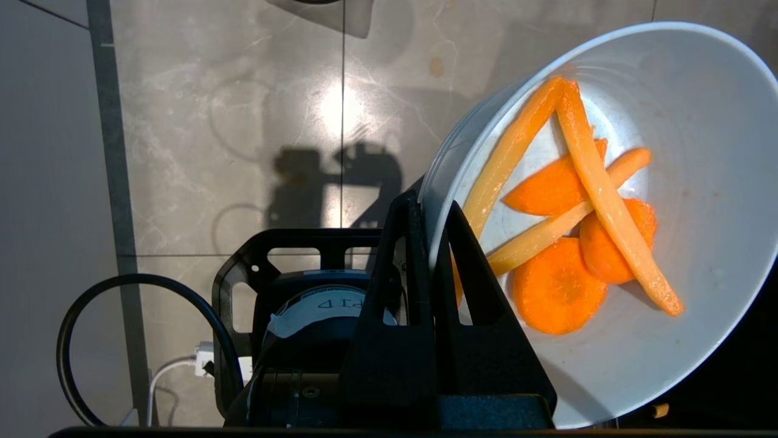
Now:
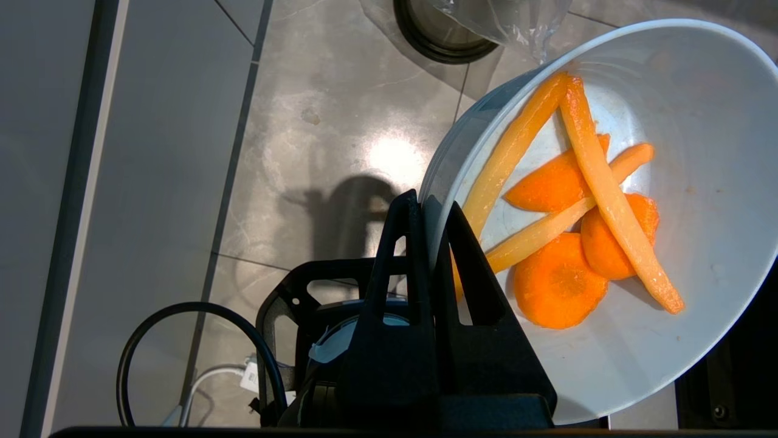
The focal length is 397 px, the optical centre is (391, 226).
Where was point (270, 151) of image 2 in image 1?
[157, 139]
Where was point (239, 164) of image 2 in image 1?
[128, 160]
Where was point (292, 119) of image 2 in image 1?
[170, 101]
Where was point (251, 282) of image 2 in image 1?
[178, 274]
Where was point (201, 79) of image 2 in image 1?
[14, 85]
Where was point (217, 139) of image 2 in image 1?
[75, 144]
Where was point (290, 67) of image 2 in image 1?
[151, 42]
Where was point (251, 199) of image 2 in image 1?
[152, 193]
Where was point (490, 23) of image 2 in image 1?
out of view
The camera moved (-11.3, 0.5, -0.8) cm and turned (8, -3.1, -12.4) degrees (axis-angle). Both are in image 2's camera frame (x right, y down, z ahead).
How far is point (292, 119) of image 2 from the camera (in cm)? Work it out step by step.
Match in image 1: (170, 101)
Lens distortion: small
Corrected for the turn = (170, 101) rotated by (-8, 3.1, 12.4) degrees = (229, 123)
Parallax in x = 229 - 292 = -63 px
Pixels from centre = 229 - 391 = -162 px
Depth = (focal length * move right - pixels from centre * move ahead) / parallax = (397 * (-11.3) - (-162) * (-0.8)) / (-63) = (-4486.1 - 129.6) / (-63) = -4615.7 / (-63) = 73.3 cm
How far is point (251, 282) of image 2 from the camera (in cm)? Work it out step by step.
Match in image 1: (178, 274)
Lens distortion: small
Corrected for the turn = (178, 274) rotated by (-8, 3.1, 12.4) degrees = (190, 284)
Parallax in x = 190 - 251 = -61 px
Pixels from centre = 190 - 391 = -201 px
Depth = (focal length * move right - pixels from centre * move ahead) / parallax = (397 * (-11.3) - (-201) * (-0.8)) / (-61) = (-4486.1 - 160.8) / (-61) = -4646.9 / (-61) = 76.2 cm
